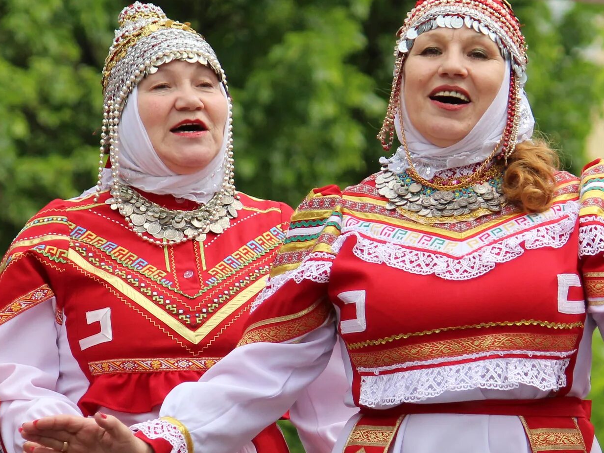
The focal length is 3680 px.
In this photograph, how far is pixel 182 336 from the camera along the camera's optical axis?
919cm

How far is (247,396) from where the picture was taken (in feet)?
25.9

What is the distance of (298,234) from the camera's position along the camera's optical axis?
803 cm

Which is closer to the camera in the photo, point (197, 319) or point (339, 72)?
point (197, 319)

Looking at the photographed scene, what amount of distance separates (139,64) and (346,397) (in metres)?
1.18

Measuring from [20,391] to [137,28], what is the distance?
1.29m

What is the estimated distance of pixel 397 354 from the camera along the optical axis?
24.8ft

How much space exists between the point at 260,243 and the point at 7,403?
90cm

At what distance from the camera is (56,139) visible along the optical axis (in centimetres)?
1691

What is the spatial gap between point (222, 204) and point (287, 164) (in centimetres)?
709

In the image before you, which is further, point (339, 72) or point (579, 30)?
point (579, 30)

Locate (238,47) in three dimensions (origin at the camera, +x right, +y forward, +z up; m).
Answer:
(-0.30, 17.74, 0.86)

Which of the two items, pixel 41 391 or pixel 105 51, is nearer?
pixel 41 391

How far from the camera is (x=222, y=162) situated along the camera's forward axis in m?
9.79

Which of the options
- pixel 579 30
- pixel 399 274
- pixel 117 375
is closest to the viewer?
pixel 399 274

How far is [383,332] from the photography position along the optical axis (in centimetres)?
756

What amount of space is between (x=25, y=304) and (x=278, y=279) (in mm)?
1578

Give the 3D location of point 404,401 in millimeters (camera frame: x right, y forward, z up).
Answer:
(209, 7503, -357)

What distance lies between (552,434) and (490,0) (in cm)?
120

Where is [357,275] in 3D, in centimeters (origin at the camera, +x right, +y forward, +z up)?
(12, 767, -10)

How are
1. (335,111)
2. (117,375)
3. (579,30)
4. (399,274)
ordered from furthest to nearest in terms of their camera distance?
(579,30), (335,111), (117,375), (399,274)

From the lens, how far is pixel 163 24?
9982mm

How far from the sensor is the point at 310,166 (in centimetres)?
1686
